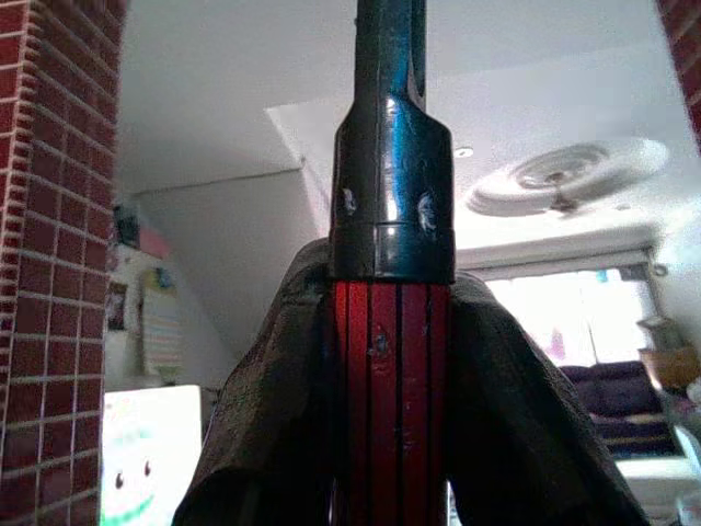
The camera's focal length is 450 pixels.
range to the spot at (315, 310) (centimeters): 6.5
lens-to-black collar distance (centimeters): 6.8
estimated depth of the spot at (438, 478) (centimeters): 6.9
